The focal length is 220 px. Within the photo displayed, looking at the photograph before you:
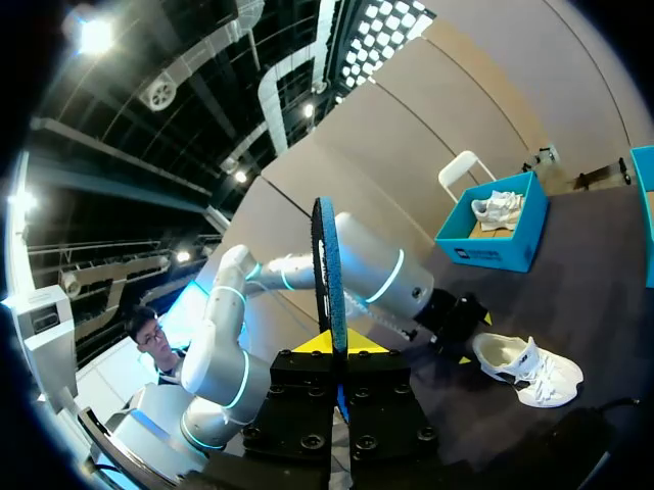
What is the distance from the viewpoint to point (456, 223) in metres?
0.794

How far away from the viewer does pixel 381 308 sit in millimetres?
312

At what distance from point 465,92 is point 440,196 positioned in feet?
3.844

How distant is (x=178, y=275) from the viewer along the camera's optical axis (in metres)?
5.066

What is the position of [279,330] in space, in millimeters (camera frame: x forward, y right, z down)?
(1961, -610, 782)

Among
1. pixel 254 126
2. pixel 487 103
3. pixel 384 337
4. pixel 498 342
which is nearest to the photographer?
pixel 498 342

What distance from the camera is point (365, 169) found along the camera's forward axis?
1.840m

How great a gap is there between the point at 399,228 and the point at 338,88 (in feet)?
15.517

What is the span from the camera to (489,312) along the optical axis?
19.41 inches

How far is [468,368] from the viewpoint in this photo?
1.408ft

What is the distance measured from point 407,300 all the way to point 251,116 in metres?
5.631

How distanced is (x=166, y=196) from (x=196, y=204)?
110.8cm

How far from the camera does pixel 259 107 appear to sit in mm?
3919

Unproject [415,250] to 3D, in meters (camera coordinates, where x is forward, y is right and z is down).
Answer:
(1.954, 0.699, -0.004)

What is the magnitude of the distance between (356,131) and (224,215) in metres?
5.307

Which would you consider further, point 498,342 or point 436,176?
point 436,176

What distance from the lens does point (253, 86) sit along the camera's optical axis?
3.316m

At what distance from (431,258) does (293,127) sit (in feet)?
18.026

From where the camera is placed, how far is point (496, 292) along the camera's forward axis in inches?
20.38

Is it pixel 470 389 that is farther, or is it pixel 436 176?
pixel 436 176

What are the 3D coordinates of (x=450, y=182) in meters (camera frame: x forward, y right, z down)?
(1.682, 0.972, -0.616)

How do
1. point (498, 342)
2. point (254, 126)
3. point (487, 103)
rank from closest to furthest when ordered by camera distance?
point (498, 342)
point (487, 103)
point (254, 126)

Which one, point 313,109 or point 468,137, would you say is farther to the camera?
point 313,109
